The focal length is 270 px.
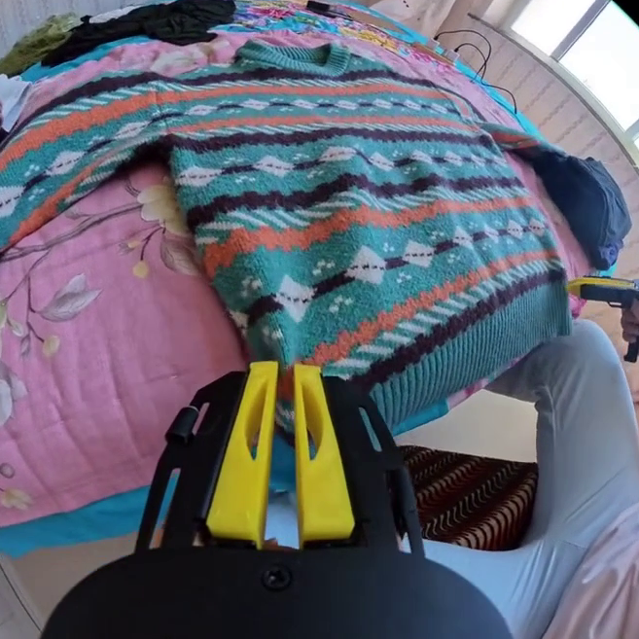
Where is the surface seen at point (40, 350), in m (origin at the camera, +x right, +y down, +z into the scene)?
(-0.221, 0.015, 0.145)

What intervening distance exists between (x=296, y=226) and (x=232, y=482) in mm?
200

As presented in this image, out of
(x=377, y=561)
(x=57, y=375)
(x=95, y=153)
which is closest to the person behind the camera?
(x=377, y=561)

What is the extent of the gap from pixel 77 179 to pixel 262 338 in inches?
9.59

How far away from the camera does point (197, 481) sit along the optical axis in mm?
60

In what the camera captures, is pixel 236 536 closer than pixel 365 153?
Yes

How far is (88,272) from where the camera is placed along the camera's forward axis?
177 mm

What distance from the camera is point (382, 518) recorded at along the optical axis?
0.057 metres

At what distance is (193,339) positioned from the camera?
0.190 meters

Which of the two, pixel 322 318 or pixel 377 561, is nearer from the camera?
pixel 377 561

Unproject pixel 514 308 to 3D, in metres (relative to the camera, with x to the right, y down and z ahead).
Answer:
(0.235, -0.021, 0.288)

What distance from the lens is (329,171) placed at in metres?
0.248

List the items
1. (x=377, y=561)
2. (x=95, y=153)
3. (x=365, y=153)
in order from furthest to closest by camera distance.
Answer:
(x=365, y=153)
(x=95, y=153)
(x=377, y=561)

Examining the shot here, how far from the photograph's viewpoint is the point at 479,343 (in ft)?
0.858

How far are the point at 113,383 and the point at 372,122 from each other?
0.420m

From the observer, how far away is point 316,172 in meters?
0.249

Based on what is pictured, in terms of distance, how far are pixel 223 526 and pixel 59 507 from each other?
0.228 meters

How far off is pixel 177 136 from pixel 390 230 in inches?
8.62

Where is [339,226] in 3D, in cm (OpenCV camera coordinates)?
(1.8, -7.8, 22.6)

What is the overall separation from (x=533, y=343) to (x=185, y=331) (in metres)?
0.423

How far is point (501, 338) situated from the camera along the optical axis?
0.277m

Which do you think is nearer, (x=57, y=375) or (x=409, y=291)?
(x=57, y=375)

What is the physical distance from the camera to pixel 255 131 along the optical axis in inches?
10.05
